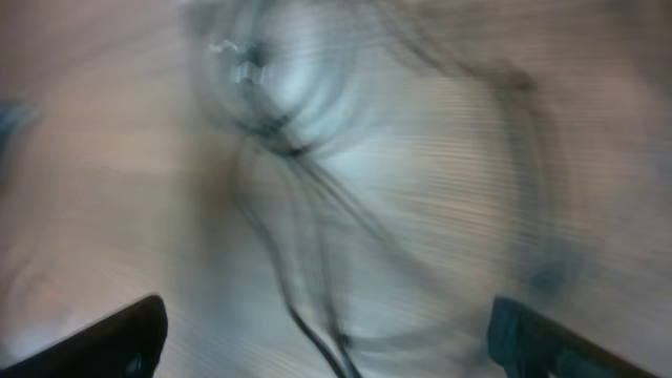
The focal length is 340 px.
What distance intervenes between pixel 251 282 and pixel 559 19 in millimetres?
262

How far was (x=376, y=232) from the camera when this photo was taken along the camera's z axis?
21.7 centimetres

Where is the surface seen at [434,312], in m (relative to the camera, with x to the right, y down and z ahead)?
(0.060, 0.073, 0.201)

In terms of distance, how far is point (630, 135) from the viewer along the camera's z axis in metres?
0.150

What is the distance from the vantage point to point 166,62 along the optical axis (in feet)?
1.044

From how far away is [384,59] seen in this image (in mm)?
207

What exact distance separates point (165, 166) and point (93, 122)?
146 millimetres

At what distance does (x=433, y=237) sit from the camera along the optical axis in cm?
19.8

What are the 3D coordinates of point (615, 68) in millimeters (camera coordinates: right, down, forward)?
(128, -54, 152)

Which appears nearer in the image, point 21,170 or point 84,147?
point 84,147

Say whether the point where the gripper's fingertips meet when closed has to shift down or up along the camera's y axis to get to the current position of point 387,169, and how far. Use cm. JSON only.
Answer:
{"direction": "up", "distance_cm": 4.6}

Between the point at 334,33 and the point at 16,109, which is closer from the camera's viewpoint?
the point at 334,33

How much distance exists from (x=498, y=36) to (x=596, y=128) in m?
0.066

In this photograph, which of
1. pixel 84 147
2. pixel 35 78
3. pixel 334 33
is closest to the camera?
pixel 334 33

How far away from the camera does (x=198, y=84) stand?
0.972 feet

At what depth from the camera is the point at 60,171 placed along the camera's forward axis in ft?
1.464

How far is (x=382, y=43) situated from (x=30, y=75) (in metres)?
0.536

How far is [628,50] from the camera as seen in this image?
0.489ft

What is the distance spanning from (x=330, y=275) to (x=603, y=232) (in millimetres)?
156

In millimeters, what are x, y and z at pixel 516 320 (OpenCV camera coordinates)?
(46, 33, 84)

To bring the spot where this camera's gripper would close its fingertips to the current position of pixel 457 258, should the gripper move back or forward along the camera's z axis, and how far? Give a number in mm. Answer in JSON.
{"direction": "forward", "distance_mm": 97}

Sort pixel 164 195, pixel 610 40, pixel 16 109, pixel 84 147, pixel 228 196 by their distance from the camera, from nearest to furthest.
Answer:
pixel 610 40 < pixel 228 196 < pixel 164 195 < pixel 84 147 < pixel 16 109

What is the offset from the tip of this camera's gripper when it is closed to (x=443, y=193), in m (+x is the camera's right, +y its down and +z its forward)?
(0.063, -0.032, 0.099)

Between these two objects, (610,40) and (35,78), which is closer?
(610,40)

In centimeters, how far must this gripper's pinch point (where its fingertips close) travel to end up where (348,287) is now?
13.9

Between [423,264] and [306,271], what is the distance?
3.43 inches

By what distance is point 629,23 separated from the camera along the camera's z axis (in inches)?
5.85
